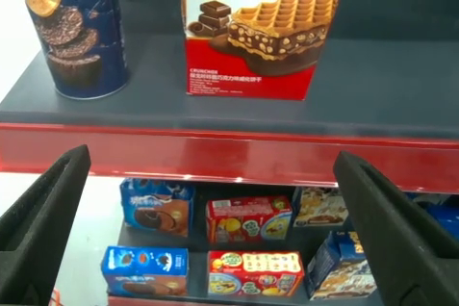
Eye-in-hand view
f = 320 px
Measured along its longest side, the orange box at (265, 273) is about 14.8 centimetres.
